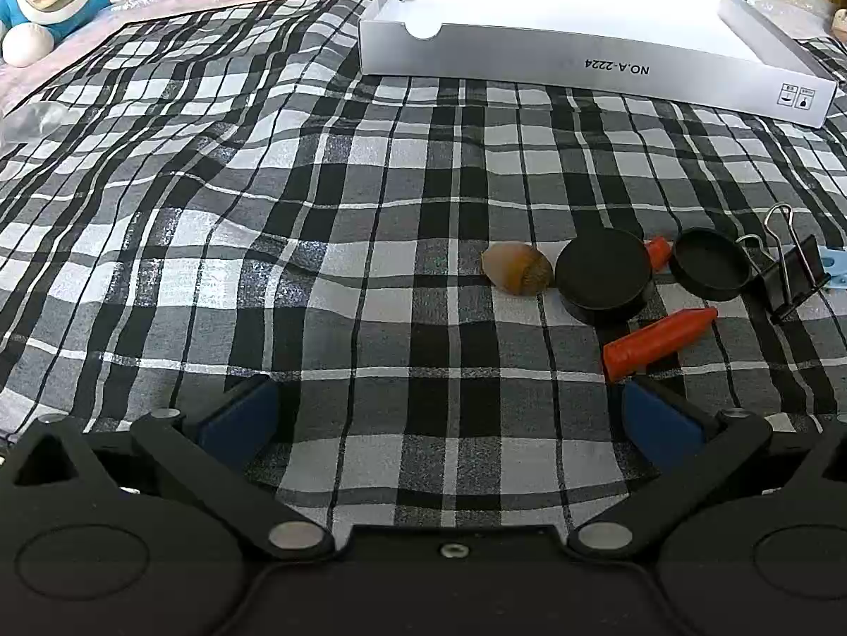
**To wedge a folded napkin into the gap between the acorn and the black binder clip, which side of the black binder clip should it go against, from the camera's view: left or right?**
Left

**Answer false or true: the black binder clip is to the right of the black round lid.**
True

